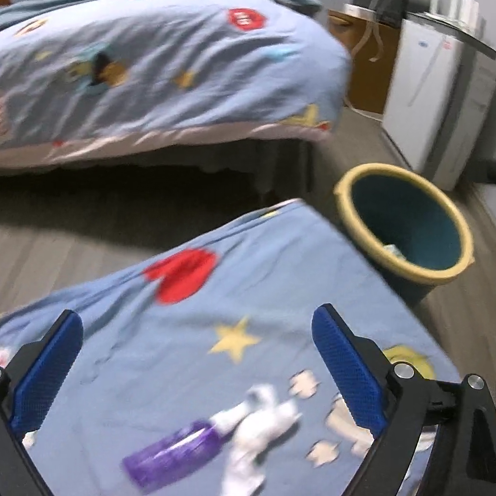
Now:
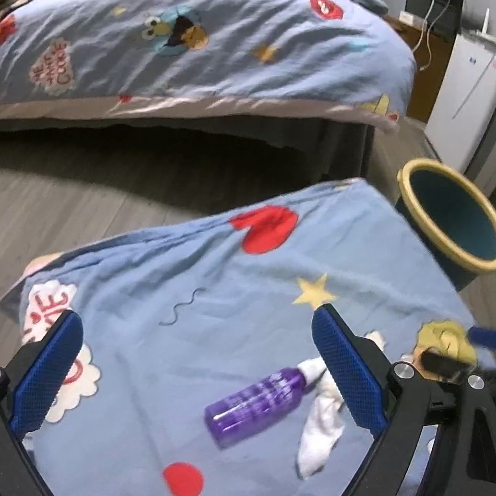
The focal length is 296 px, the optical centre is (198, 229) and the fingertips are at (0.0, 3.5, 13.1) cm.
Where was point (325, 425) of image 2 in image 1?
[242, 474]
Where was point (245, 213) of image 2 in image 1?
[161, 261]
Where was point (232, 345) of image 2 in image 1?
[148, 398]
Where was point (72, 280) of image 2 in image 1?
[7, 343]
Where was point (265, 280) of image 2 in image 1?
[180, 330]
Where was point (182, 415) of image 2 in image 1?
[106, 462]
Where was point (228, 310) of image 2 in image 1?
[144, 364]
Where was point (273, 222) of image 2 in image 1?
[188, 268]
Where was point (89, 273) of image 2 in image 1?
[18, 337]
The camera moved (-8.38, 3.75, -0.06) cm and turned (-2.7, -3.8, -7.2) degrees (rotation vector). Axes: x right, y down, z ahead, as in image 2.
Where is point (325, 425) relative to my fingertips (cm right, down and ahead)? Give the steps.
Match in image 1: (242, 474)
Lens distortion: too large to triangulate
Depth by eye ≈ 19.4 cm
Right of the camera ≈ 10.8 cm
Down from the camera ≈ 16.6 cm
From the fingertips = (right, down, depth) - fingertips = (10.8, 16.6, 19.4) - (0.0, 3.5, 13.1) = (10.8, 13.1, 6.3) cm
Between the fingers? no
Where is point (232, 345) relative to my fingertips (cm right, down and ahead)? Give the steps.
Match in image 1: (148, 398)
Lens distortion: too large to triangulate
Depth by eye ≈ 26.7 cm
Right of the camera ≈ 3.2 cm
Down from the camera ≈ 11.0 cm
From the fingertips = (right, down, depth) - fingertips = (3.2, 11.0, 26.7) - (0.0, 3.5, 13.1) = (3.2, 7.5, 13.6) cm
Between the fingers? no
